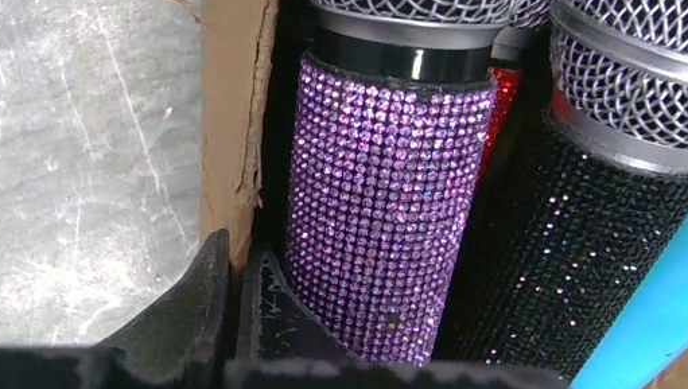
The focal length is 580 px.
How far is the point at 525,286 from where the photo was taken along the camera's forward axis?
0.15 metres

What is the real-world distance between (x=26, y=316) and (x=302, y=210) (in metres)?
0.20

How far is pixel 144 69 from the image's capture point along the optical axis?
0.24 metres

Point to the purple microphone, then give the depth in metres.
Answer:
(380,203), 0.117 metres

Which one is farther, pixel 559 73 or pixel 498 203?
pixel 498 203

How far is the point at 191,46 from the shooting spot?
0.25 m

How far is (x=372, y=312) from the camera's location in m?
0.13

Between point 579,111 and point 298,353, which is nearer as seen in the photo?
point 298,353

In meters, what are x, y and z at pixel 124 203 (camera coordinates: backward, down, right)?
(-0.254, 0.004, -0.100)

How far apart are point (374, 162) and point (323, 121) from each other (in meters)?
0.01

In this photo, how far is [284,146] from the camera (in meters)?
0.14

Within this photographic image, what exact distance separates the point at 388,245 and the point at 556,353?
6.7 centimetres

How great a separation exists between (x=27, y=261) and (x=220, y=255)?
175 millimetres

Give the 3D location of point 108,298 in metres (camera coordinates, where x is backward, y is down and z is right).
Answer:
(-0.263, 0.049, -0.111)

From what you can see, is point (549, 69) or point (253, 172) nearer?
point (253, 172)

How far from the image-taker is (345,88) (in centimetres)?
10.9

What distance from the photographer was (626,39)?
0.12 metres

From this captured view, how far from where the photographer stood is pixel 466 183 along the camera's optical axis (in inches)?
4.82
